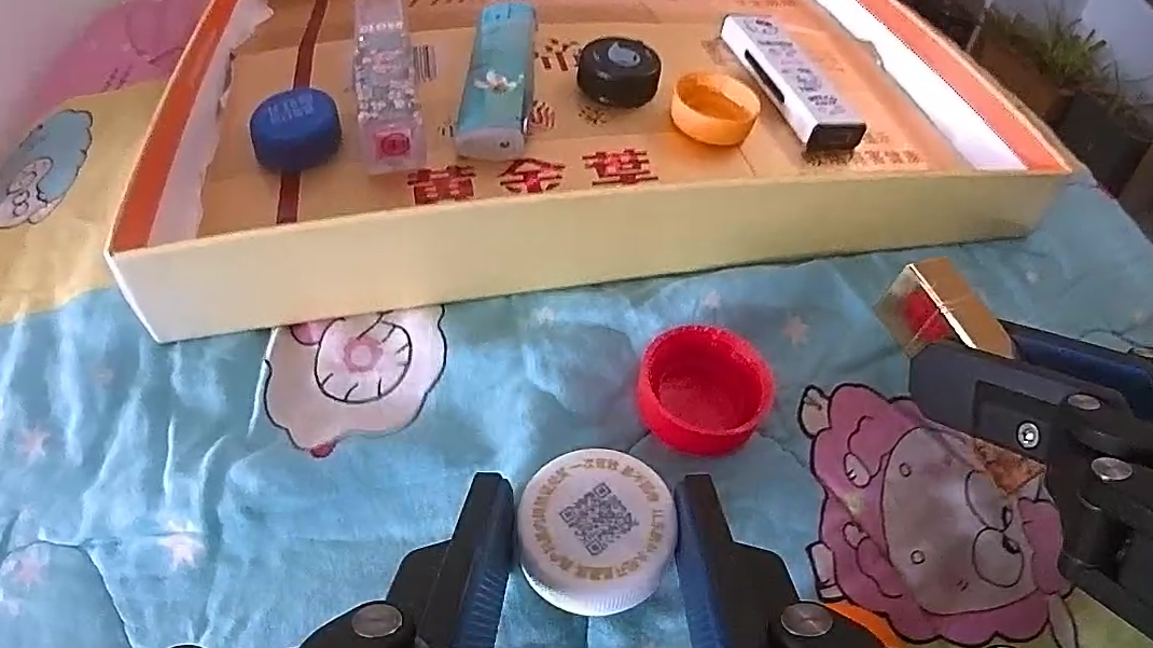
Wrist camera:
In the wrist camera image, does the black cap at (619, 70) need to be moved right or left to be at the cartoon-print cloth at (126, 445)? left
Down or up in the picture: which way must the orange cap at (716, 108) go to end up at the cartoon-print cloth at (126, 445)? down
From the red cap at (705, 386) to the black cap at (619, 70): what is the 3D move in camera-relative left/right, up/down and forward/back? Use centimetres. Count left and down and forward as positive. 2, -10, 6
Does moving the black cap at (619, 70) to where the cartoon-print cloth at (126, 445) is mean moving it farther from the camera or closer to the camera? closer
